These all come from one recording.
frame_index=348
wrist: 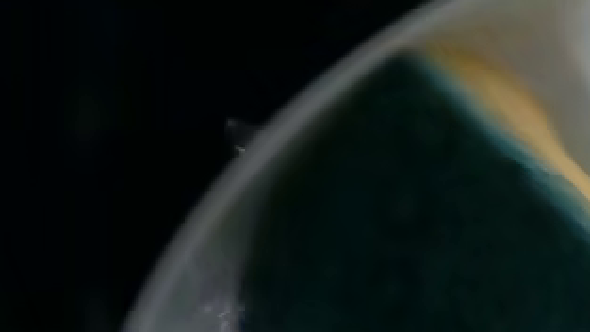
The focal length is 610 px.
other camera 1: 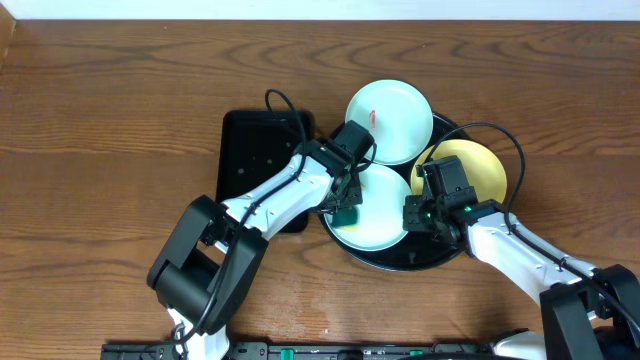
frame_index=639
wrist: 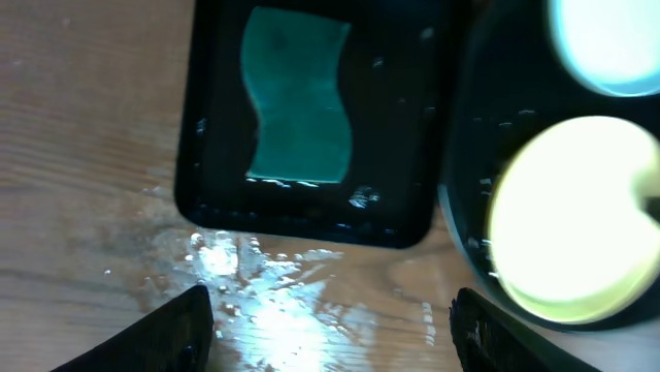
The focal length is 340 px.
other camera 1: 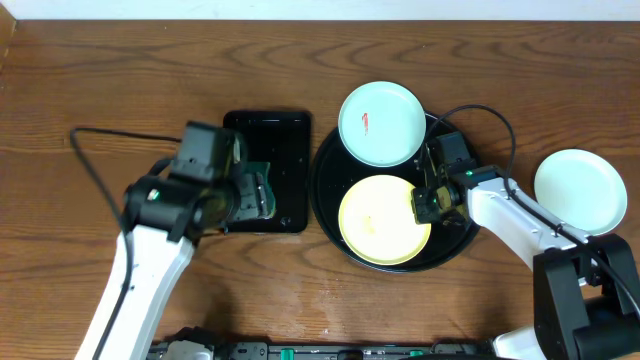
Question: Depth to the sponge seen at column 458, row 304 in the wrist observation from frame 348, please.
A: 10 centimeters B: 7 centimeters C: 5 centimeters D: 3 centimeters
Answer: A

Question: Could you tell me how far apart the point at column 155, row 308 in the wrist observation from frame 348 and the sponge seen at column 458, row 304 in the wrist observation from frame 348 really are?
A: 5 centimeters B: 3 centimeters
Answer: A

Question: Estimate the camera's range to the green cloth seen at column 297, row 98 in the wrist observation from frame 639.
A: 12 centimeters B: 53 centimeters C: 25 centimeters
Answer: C

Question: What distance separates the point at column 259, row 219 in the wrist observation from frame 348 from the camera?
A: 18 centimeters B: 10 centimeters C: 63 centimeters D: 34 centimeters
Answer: B

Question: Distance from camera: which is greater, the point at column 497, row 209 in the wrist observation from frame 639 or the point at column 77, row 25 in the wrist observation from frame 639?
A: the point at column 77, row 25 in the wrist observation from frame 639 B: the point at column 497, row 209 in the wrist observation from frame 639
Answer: B

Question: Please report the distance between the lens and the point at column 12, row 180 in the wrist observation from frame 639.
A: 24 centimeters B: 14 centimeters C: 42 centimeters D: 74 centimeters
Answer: A

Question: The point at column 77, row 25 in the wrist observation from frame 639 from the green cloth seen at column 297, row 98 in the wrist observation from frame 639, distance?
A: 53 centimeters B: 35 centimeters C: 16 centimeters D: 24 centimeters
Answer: C

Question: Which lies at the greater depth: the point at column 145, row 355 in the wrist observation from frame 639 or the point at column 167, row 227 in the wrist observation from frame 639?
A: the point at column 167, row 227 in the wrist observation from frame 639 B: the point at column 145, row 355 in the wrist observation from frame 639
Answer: A

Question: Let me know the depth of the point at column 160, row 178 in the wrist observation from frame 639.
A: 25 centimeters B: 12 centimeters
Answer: A

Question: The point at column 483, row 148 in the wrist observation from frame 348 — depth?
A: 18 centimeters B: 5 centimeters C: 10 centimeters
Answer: C

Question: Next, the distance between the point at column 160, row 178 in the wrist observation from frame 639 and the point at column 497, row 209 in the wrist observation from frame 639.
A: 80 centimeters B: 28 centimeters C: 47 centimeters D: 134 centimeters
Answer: B

